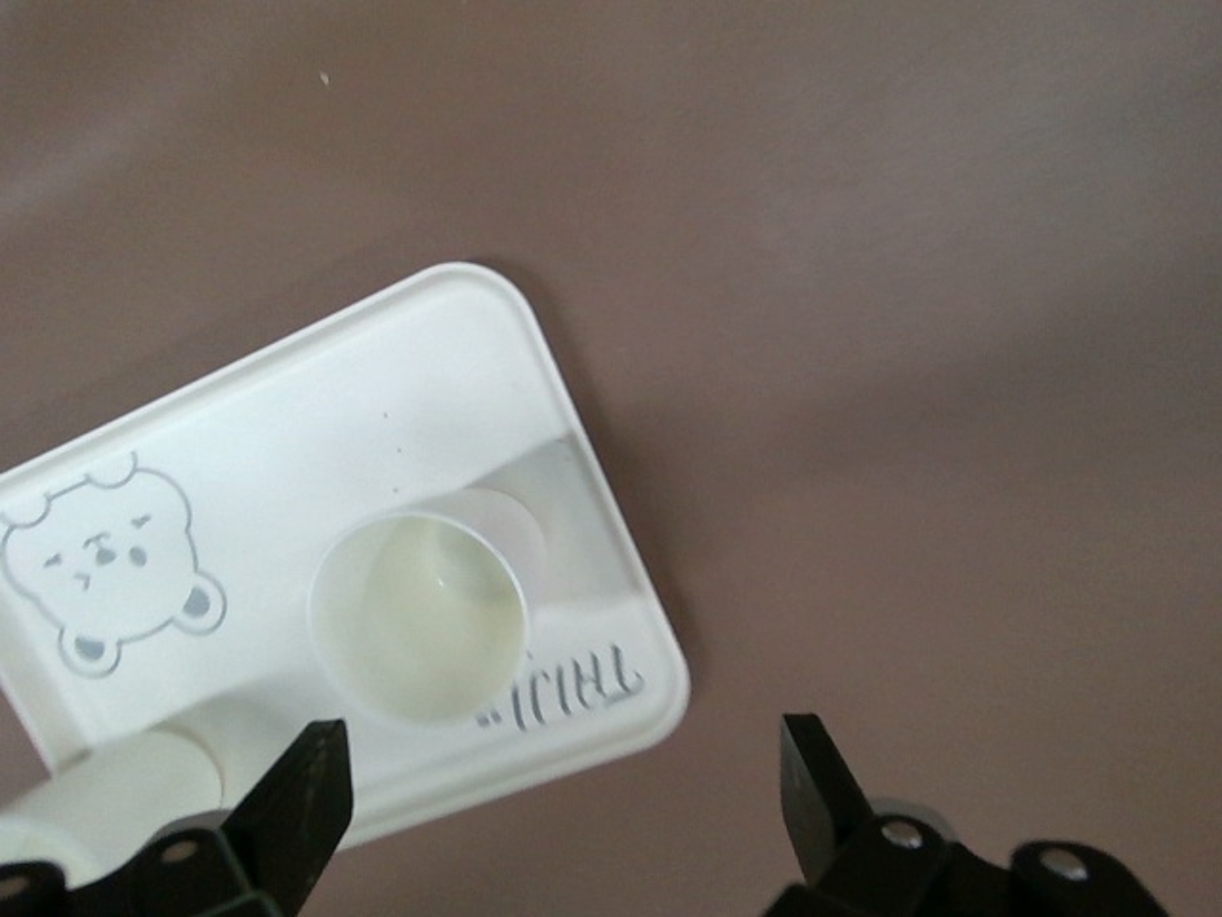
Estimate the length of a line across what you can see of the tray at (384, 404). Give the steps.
True span ≈ 22.6 cm
Edge pixels: (183, 390), (376, 838)
Apparent span = sqrt((376 - 183)^2 + (838 - 390)^2) = 488 px
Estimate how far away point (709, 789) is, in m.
0.33
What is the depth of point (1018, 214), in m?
0.28
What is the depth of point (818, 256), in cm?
28.7
